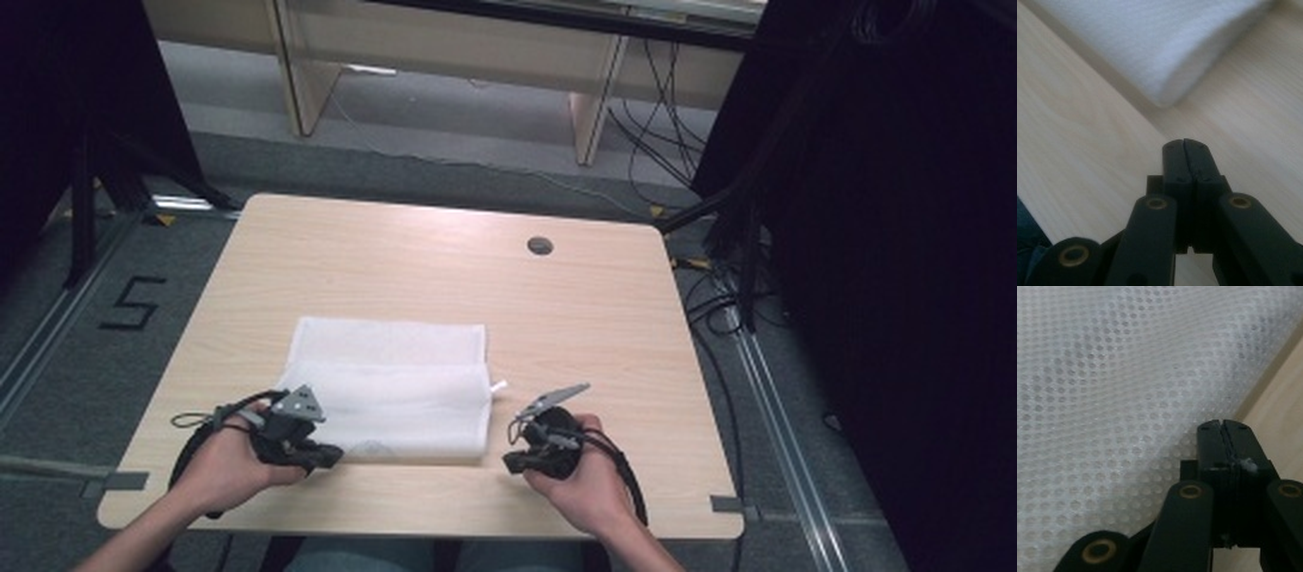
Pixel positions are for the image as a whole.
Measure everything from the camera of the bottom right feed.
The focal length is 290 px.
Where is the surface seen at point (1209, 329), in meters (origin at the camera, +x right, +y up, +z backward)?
(0.025, 0.050, -0.142)

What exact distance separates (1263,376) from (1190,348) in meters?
0.04

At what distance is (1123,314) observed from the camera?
155 mm

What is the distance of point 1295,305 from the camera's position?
14.6cm

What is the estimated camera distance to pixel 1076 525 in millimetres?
111

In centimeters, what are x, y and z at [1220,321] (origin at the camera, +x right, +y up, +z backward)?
(3.1, 5.4, -14.2)

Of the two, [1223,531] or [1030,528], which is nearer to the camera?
[1223,531]

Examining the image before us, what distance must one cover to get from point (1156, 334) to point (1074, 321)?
0.138 feet

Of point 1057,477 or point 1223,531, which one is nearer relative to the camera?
point 1223,531

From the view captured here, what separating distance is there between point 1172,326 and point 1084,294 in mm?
50

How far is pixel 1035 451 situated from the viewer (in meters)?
0.14

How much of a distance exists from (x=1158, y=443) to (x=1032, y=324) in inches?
3.61

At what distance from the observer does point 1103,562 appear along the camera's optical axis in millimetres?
55

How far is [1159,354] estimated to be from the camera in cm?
14.5

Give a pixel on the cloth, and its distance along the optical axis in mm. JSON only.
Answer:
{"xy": [1049, 384], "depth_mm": 146}

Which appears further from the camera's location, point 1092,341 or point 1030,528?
point 1092,341

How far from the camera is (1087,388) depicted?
147mm

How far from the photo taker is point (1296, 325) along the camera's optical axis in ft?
0.48
